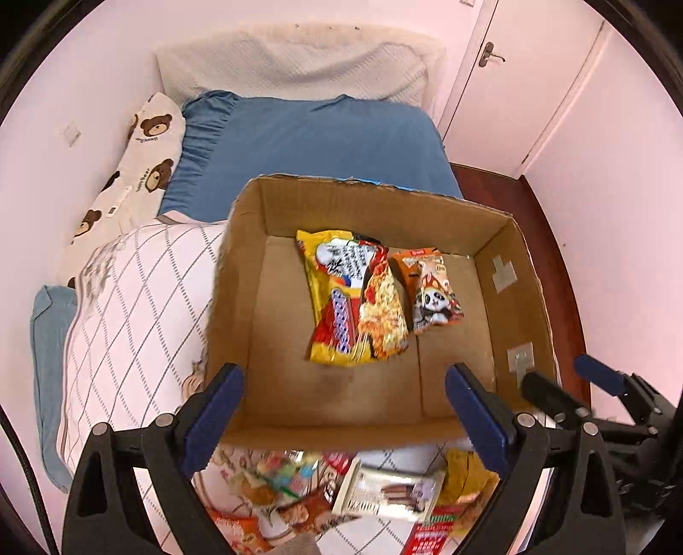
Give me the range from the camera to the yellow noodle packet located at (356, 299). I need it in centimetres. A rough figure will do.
I'd say 28 cm.
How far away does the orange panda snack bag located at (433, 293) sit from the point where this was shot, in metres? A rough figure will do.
I'd say 0.31 m.
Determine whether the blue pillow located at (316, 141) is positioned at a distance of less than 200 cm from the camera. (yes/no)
yes
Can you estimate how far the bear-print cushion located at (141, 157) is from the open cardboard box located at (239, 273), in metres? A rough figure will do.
About 1.05 m, straight-line.
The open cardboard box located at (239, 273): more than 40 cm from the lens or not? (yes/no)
no
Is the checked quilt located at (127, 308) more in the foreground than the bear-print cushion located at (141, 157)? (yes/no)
yes
